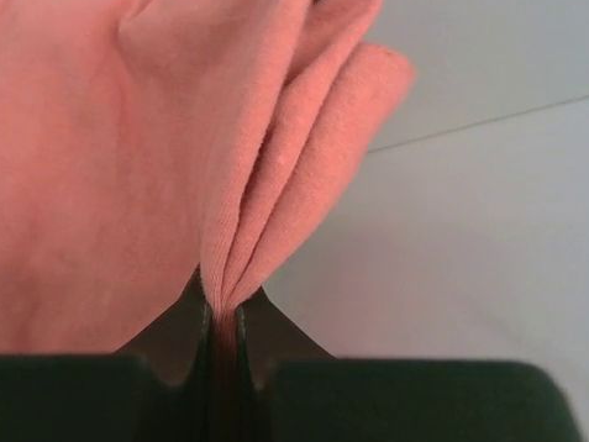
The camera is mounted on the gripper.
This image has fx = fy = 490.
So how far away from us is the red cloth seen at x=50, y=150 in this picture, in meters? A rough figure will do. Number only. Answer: 0.20
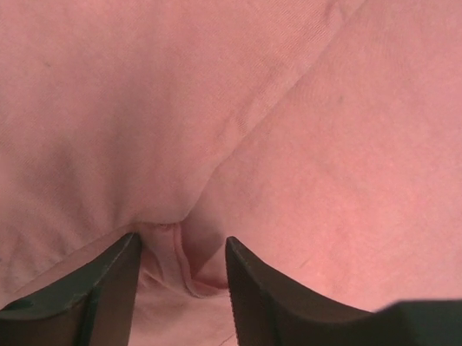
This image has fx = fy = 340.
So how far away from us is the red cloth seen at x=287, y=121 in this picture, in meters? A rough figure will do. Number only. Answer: 0.14
